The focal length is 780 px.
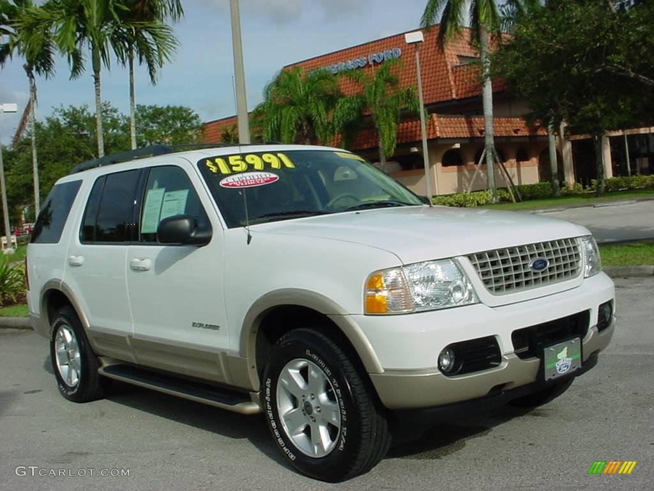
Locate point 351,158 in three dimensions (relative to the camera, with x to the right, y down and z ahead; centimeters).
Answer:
(19, -68, 614)

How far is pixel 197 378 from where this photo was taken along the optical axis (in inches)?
204

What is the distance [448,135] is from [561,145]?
904 centimetres

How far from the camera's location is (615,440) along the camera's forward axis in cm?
465

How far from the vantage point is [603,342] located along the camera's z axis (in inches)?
184

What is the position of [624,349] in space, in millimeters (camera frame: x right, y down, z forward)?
(2664, 930, 6984)

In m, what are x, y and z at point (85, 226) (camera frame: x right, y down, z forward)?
(-2.01, -0.16, 6.49)

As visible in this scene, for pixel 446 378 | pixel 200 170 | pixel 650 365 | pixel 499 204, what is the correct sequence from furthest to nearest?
pixel 499 204
pixel 650 365
pixel 200 170
pixel 446 378

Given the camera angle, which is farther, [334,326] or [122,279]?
[122,279]

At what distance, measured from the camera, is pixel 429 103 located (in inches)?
1623

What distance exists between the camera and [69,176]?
7.19 meters

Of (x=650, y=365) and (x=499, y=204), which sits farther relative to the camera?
(x=499, y=204)

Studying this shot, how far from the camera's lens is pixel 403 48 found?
136 ft

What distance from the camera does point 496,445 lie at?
474cm

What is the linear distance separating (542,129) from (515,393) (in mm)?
35422

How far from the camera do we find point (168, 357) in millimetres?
5359

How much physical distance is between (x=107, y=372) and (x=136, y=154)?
175 centimetres

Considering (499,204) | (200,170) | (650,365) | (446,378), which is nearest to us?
(446,378)

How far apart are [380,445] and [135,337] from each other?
2280 millimetres

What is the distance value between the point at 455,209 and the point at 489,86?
30495mm

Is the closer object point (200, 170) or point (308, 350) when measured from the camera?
point (308, 350)

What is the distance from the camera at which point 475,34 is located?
110ft

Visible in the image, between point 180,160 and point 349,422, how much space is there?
236 centimetres
